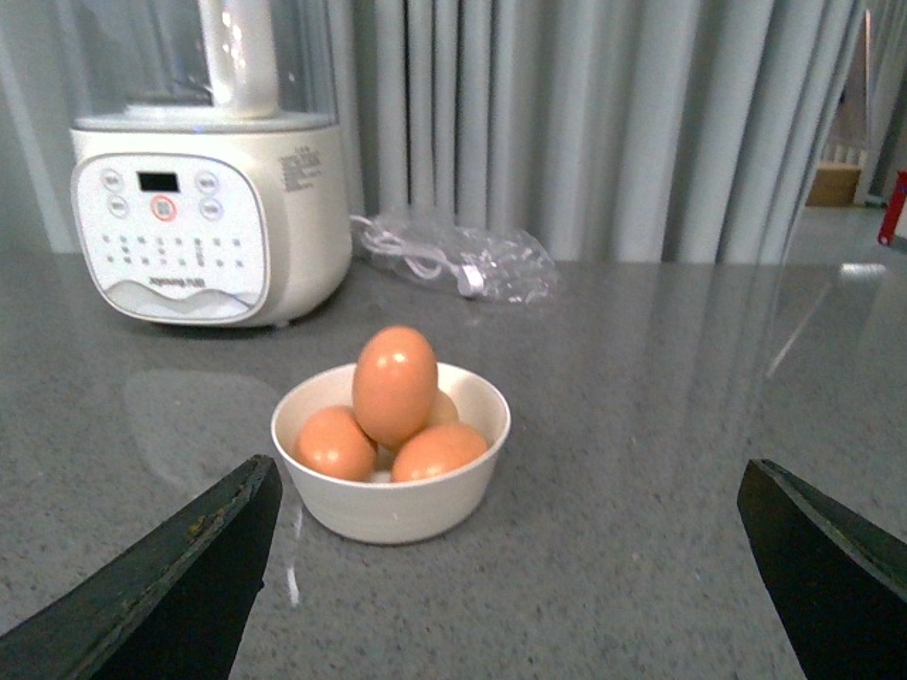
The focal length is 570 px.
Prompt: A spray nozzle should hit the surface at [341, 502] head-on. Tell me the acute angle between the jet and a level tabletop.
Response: 16°

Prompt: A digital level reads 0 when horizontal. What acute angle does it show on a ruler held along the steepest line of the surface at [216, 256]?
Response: 89°

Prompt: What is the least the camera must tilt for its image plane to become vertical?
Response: 24°

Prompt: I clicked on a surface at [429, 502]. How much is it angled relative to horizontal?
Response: 74°

